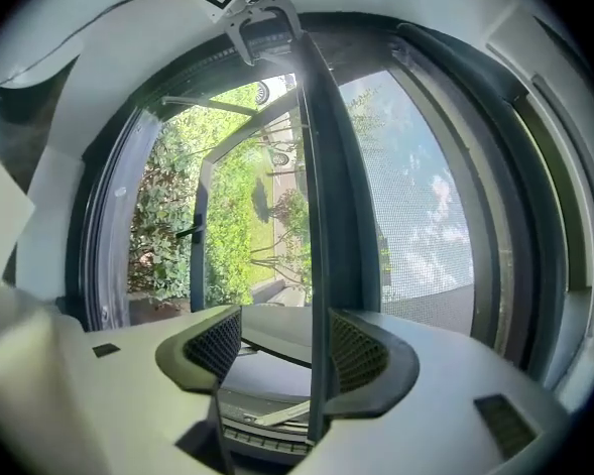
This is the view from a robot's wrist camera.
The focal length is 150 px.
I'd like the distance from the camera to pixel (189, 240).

Approx. 59.1 cm.

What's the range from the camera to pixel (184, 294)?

Approx. 54.7 cm.

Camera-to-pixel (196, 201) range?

Approx. 53.4 cm.

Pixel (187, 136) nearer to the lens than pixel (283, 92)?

No.

